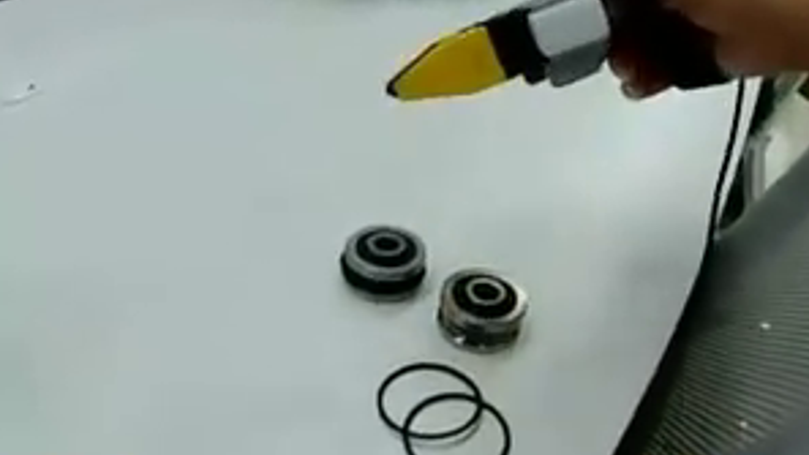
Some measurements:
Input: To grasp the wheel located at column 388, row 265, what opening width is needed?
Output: approx. 4.2 cm
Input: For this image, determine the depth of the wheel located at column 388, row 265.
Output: approx. 28.6 cm
